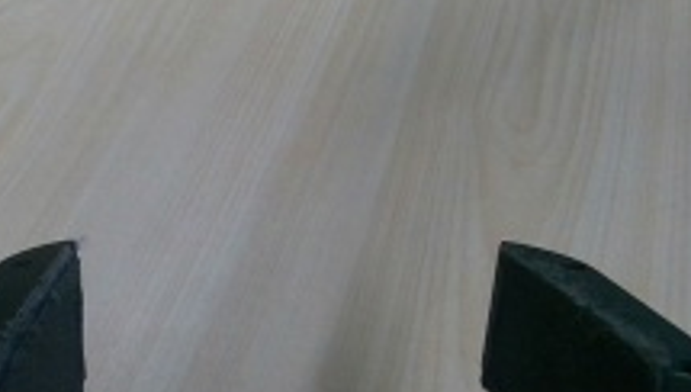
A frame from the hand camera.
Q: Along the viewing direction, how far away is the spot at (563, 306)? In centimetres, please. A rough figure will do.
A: The depth is 9 cm.
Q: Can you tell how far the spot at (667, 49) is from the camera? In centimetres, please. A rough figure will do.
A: 26 cm, roughly.
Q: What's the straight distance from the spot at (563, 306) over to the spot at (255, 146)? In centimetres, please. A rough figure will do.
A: I'd say 14 cm.
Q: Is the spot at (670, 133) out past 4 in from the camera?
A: yes
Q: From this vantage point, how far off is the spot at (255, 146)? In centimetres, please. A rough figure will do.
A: 21 cm.
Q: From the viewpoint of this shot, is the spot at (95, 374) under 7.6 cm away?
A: no
